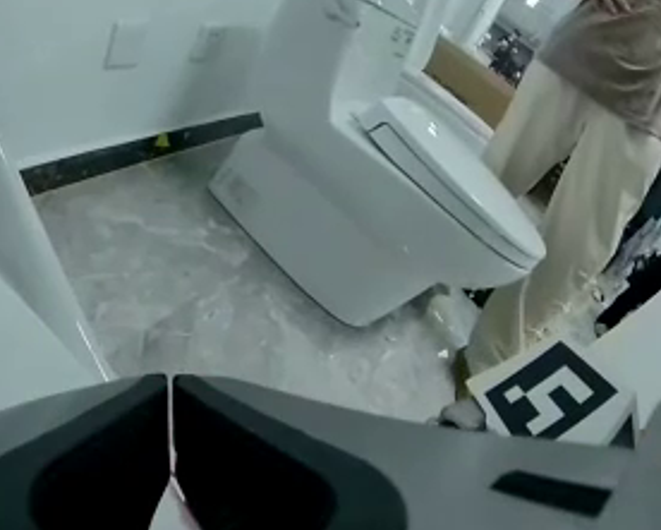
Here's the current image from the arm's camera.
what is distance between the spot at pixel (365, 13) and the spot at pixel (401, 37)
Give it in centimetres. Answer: 26.7 centimeters.
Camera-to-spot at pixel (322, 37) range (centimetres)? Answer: 61.3 centimeters.
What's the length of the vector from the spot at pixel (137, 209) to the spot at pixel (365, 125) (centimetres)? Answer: 53.4 centimeters.
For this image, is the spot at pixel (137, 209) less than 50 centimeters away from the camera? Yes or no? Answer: No.
